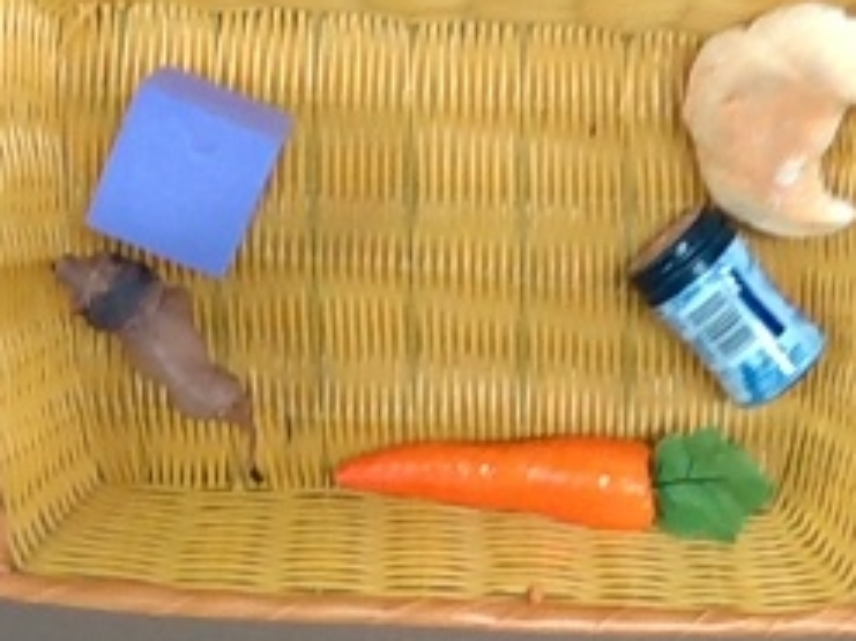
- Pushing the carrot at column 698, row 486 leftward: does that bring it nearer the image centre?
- yes
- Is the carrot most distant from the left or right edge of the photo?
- left
